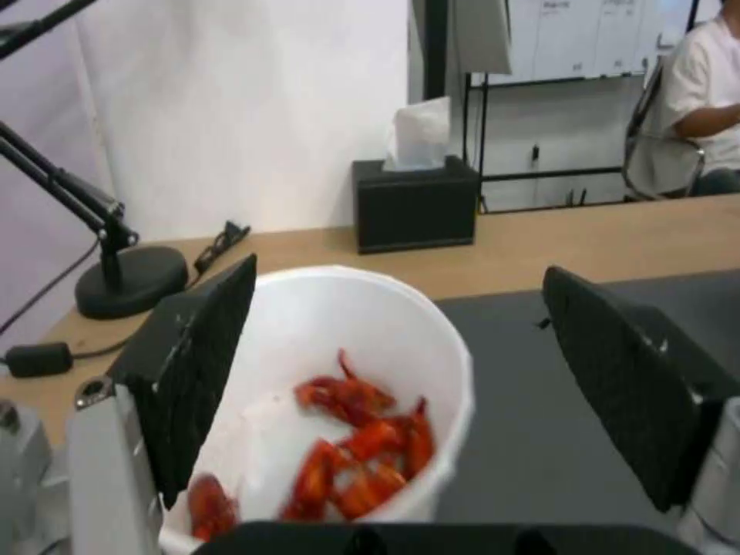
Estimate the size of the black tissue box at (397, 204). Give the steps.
Real span ≈ 20.8 cm
Endpoints: (353, 207), (477, 201)
Apparent span = √((477 − 353)² + (207 − 201)²) = 124 px
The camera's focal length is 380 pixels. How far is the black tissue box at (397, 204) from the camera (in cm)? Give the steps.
Depth = focal length × real span ÷ apparent span = 380 × 20.8 ÷ 124 = 63.7 cm
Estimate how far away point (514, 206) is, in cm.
312.2
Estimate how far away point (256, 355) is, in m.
0.350
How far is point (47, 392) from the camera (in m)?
0.408
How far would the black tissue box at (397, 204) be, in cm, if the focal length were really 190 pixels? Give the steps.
Depth = focal length × real span ÷ apparent span = 190 × 20.8 ÷ 124 = 31.9 cm
